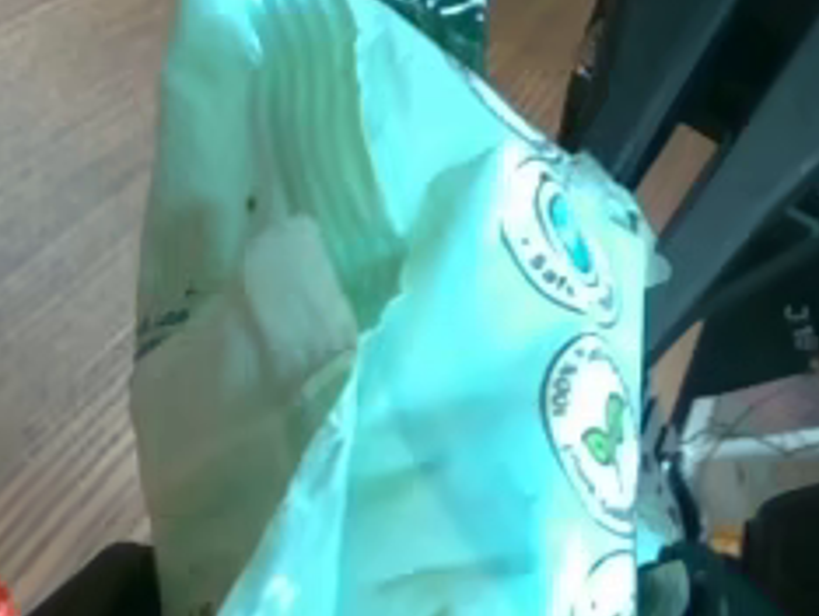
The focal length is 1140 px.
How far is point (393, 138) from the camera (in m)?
0.091
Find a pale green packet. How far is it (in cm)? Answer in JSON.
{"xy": [393, 260], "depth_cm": 8.8}
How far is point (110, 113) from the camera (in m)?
0.370
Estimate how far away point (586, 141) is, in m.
0.140
